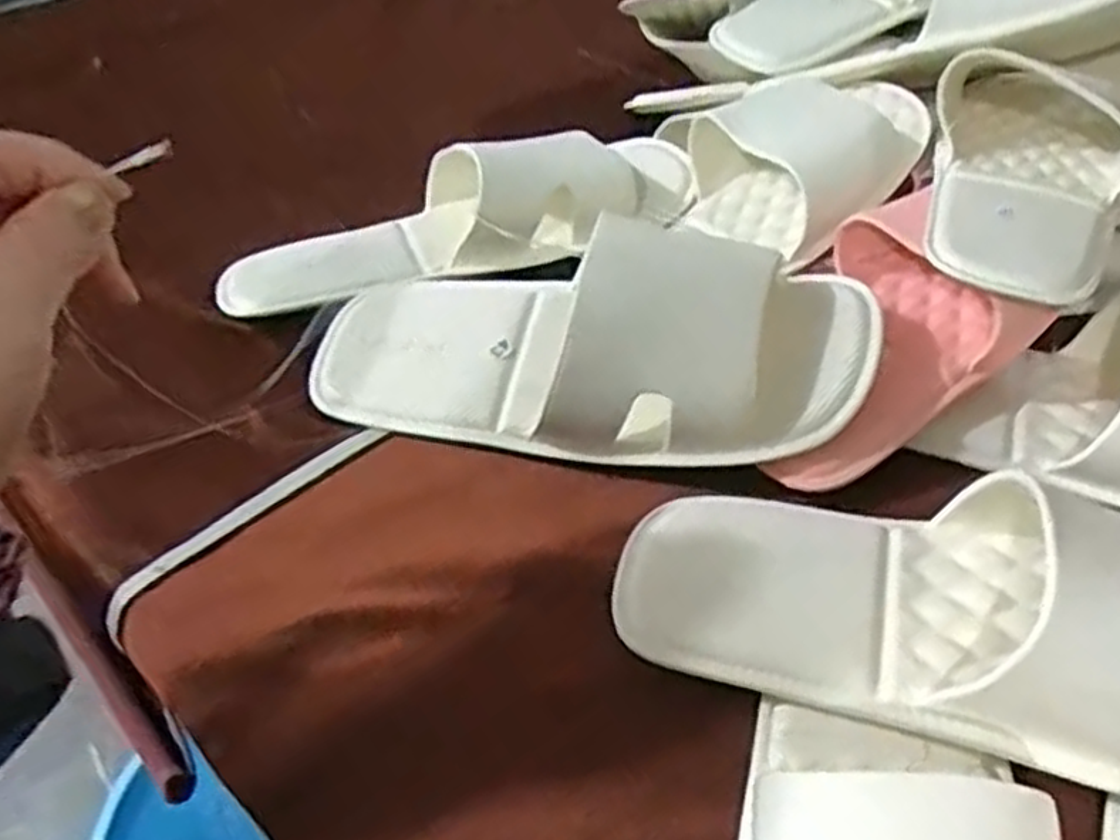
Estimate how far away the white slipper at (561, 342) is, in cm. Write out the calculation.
Edge pixels: (335, 316), (865, 401)
Actual span across the line of sight ≈ 25.2 cm
Span in the image = sqrt((865 - 335)^2 + (401 - 316)^2) = 537 px
Focal length ≈ 930 px
Distance = focal length * actual span / span in the image = 930 * 25.2 / 537 = 43.6 cm
